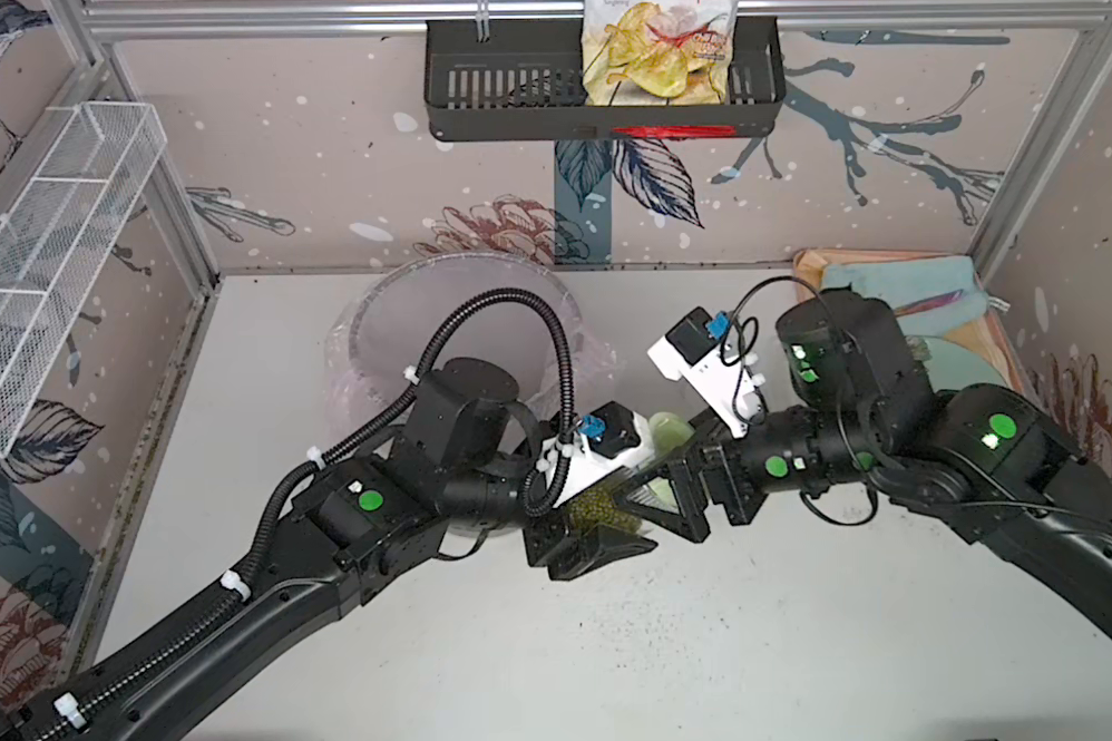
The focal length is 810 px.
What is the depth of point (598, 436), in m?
0.579
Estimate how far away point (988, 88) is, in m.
1.065
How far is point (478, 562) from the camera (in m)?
0.654
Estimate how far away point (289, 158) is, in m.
1.140
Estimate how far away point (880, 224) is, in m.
1.235
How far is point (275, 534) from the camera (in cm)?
50.2
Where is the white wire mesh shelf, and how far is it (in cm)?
(91, 168), 92.9 cm
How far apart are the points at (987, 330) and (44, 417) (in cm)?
122.4
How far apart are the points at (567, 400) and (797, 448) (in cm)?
16.1
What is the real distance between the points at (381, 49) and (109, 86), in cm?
33.4
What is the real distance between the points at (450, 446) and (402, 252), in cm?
76.2
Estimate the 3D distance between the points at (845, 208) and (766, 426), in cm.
75.9
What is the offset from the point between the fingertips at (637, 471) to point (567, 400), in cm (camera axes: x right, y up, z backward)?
-5.8, 6.3, 7.2
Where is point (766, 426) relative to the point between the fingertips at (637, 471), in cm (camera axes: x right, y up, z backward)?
8.2, 4.6, 8.0
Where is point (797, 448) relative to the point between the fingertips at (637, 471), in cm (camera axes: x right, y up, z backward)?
9.7, 3.3, 10.2
